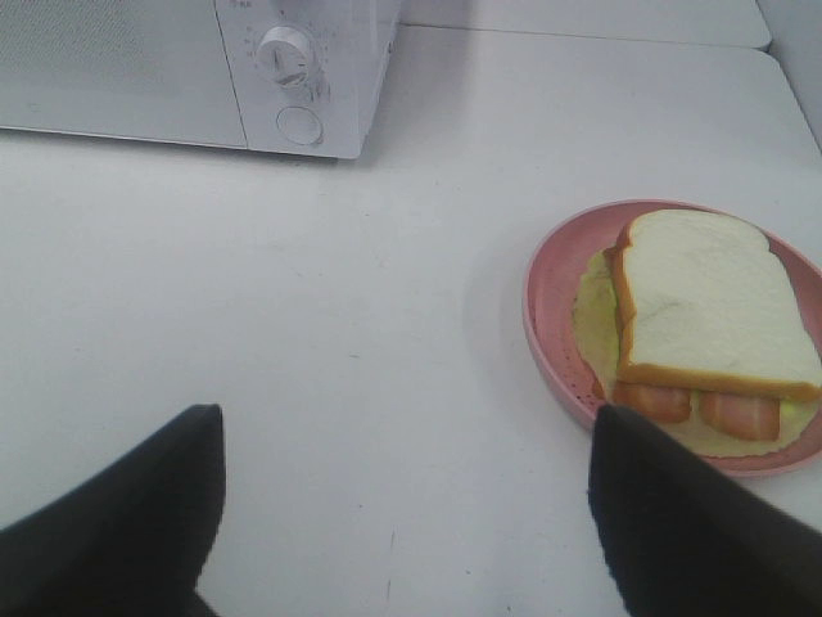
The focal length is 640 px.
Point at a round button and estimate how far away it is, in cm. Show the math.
Pixel: (298, 122)
Endpoints: (278, 125), (321, 125)
Size in the image = 321 - 278 = 43 px
True size ~ 3.5 cm
Distance from the camera = focal length * true size / size in the image = 640 * 3.5 / 43 = 52.1 cm
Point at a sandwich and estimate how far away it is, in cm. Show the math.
Pixel: (689, 328)
Endpoints: (645, 215), (738, 453)
Size in the image = sqrt((738 - 645)**2 + (453 - 215)**2) = 256 px
True size ~ 15.9 cm
Distance from the camera = focal length * true size / size in the image = 640 * 15.9 / 256 = 39.8 cm
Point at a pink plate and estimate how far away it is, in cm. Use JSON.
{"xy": [560, 257], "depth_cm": 45.4}
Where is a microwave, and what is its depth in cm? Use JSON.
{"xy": [263, 76], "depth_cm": 47.1}
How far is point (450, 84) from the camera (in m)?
0.62
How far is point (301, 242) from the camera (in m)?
0.49
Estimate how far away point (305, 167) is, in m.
0.54
